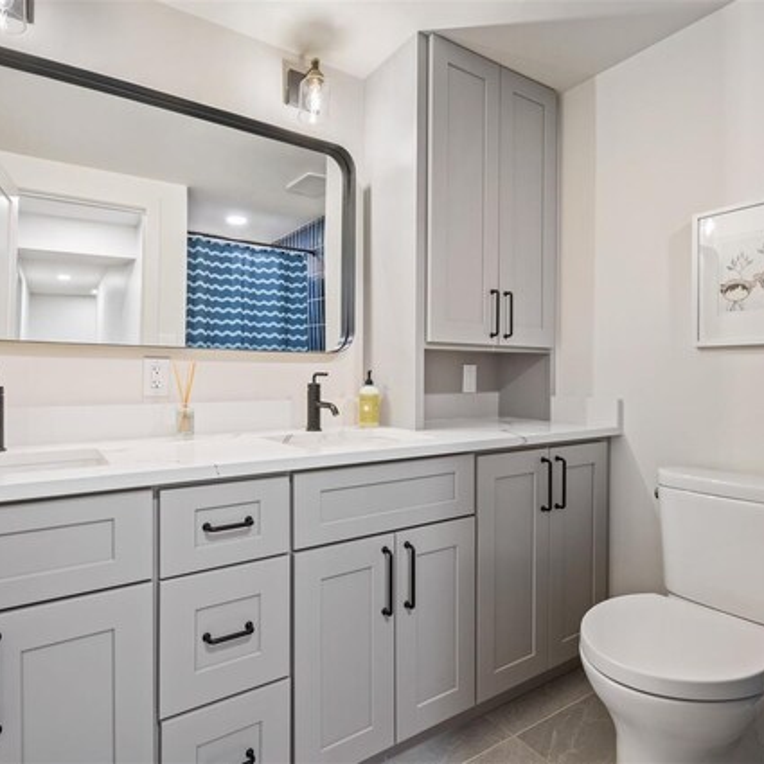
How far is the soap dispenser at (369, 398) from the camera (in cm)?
198.8
